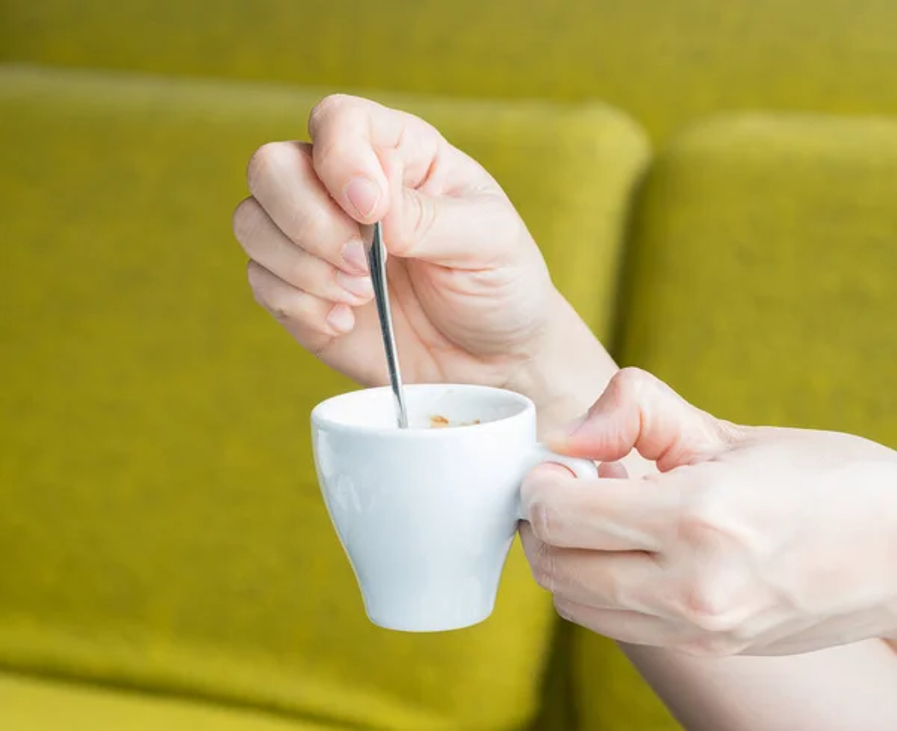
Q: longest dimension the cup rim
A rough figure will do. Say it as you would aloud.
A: six centimetres
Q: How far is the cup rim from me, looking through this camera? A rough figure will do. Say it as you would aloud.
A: fifty centimetres
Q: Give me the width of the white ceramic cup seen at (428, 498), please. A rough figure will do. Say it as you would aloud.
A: seven centimetres
